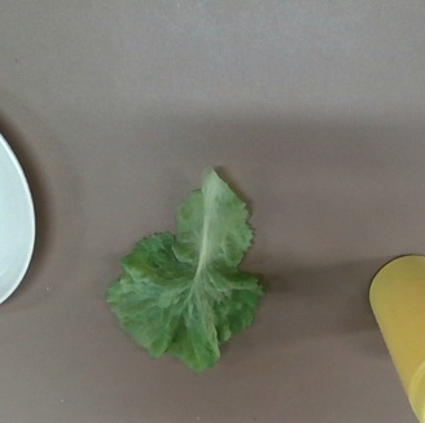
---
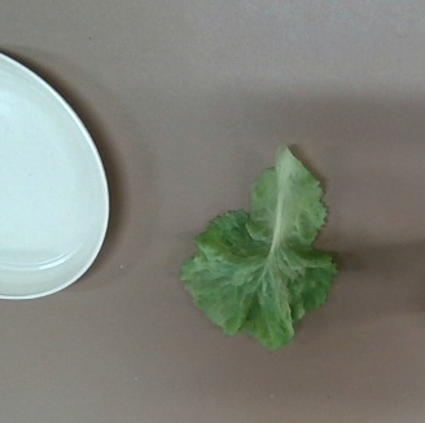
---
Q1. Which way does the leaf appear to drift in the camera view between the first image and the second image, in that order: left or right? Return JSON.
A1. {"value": "right"}

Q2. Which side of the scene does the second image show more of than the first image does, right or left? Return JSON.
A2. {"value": "left"}

